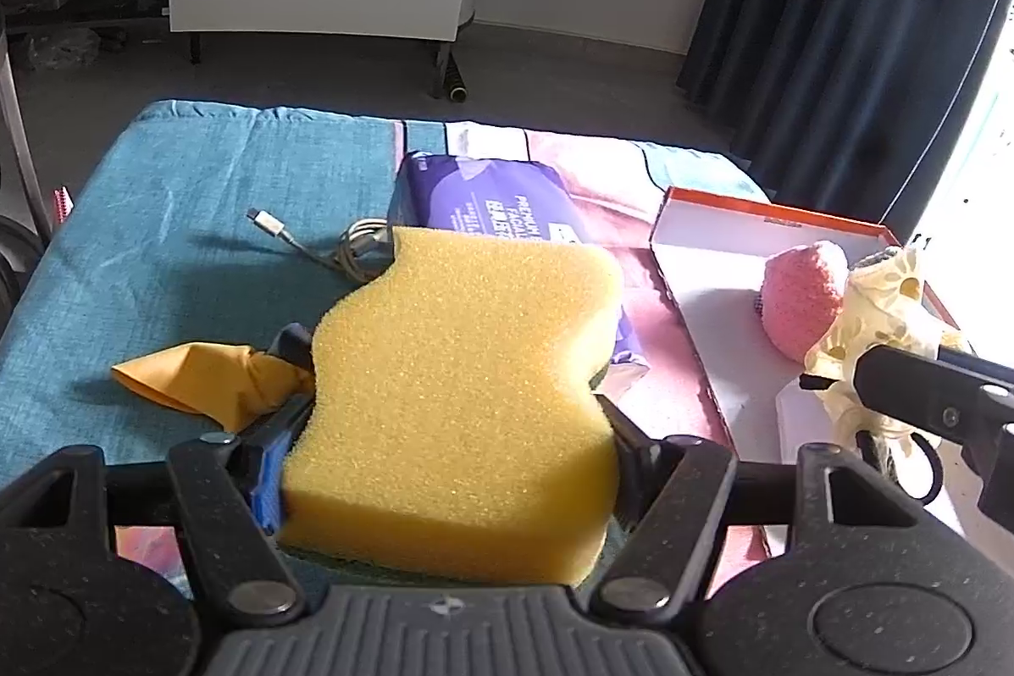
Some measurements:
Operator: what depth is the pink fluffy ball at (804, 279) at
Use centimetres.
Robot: Maybe 34.8 centimetres.
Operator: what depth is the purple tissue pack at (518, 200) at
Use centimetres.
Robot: Maybe 33.2 centimetres.
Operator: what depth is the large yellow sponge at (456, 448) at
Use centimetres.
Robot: Maybe 11.5 centimetres.
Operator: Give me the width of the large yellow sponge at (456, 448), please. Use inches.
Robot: About 2.3 inches across.
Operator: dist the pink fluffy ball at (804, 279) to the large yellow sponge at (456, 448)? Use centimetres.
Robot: It's about 32.0 centimetres.
